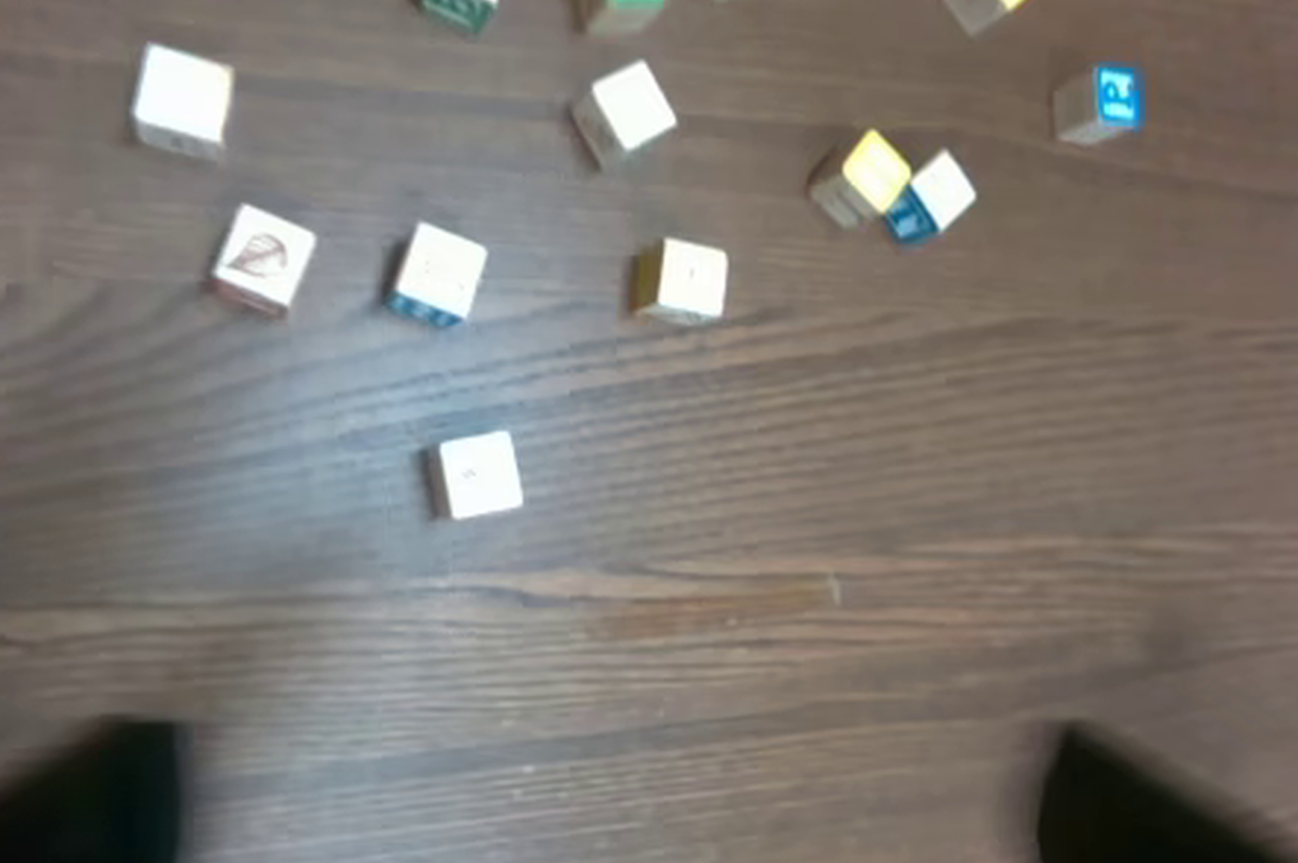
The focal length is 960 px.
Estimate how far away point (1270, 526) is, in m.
0.57
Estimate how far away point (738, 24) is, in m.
0.47
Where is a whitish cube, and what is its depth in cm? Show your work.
Pixel: (441, 268)
Opposite edges: (423, 321), (454, 236)
Span in the image = √((454 − 423)² + (321 − 236)²) = 90 px
Actual span ≈ 3.7 cm
Distance = focal length × actual span ÷ span in the image = 960 × 3.7 ÷ 90 = 39.5 cm
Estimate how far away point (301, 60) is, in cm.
40.0
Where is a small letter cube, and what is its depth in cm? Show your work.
Pixel: (265, 253)
Opposite edges: (244, 305), (280, 218)
Span in the image = √((280 − 244)² + (305 − 218)²) = 94 px
Actual span ≈ 3.6 cm
Distance = focal length × actual span ÷ span in the image = 960 × 3.6 ÷ 94 = 36.8 cm
